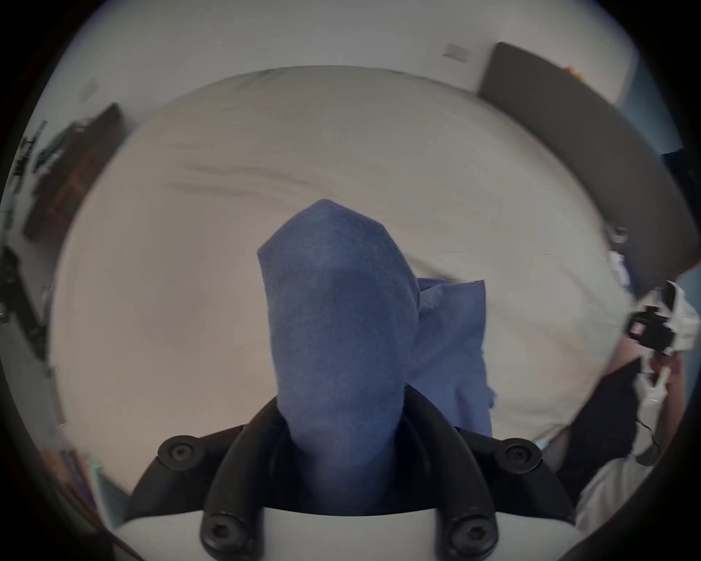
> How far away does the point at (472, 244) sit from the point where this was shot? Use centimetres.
That's 24.1 centimetres.
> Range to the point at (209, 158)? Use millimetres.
The point at (209, 158) sits about 291 millimetres away.
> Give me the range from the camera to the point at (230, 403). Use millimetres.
154 millimetres from the camera.
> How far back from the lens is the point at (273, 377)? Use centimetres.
Looks like 17.0 centimetres.
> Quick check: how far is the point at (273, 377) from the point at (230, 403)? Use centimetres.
roughly 5.4 centimetres
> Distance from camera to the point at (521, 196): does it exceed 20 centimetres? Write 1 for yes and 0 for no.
1
